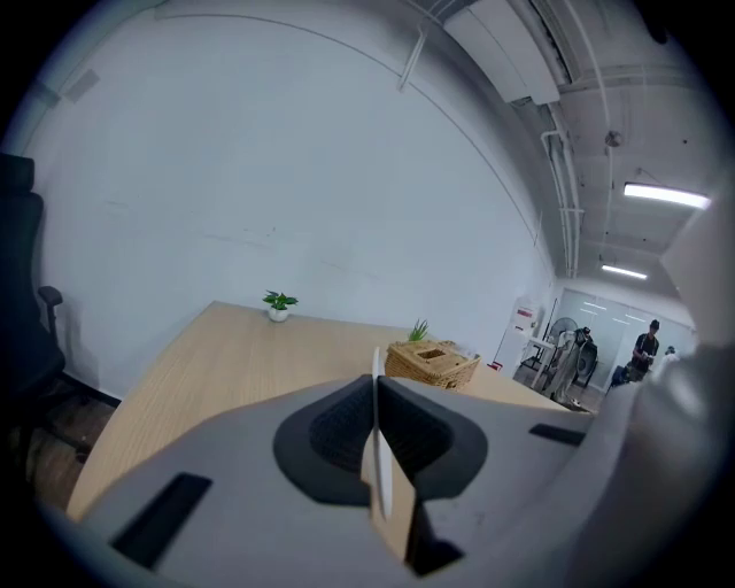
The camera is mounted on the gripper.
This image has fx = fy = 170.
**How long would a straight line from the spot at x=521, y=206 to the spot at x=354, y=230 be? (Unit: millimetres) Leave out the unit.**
2174

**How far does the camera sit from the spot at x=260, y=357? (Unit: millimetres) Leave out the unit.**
313

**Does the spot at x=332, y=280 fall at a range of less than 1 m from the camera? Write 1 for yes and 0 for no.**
1

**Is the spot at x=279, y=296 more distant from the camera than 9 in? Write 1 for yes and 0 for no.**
1

